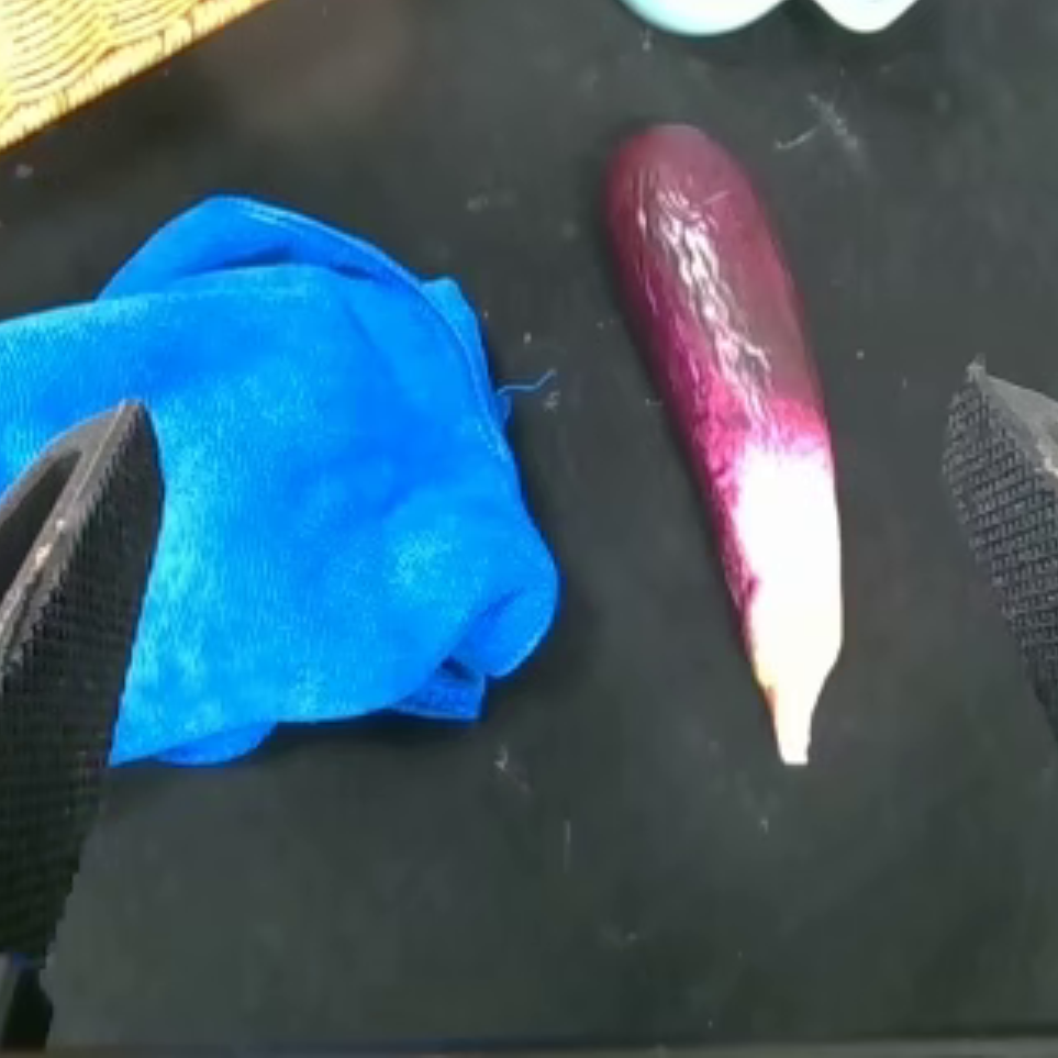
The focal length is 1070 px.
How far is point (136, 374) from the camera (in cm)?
23.1
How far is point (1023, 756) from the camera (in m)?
0.29
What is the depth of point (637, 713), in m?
0.28
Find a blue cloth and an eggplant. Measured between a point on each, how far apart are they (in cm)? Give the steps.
Blue cloth: pixel (351, 594), depth ≈ 23.4 cm
Eggplant: pixel (697, 252), depth ≈ 27.7 cm
Offset in the image plane ≈ 11.9 cm
Depth offset = 27.7 - 23.4 = 4.3 cm
Distance = √(offset in the image plane² + depth offset²) = √(11.9² + 4.3²) = 12.7 cm
